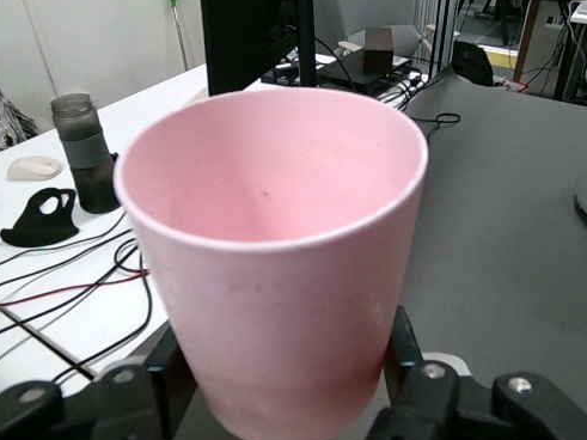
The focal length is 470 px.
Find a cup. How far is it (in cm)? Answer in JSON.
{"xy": [269, 201], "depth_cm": 14.4}
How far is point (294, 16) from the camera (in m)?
1.130
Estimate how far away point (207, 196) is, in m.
0.130
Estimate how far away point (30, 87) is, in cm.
206.5
